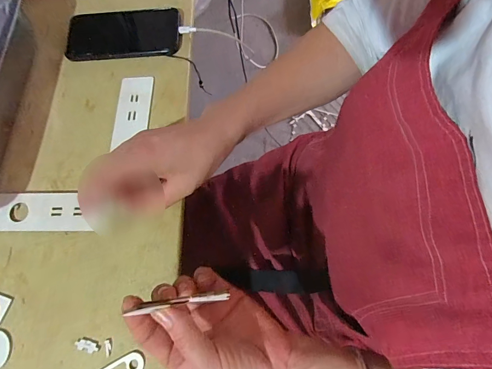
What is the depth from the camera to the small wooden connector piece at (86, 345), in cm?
32.4
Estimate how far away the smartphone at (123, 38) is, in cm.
45.1
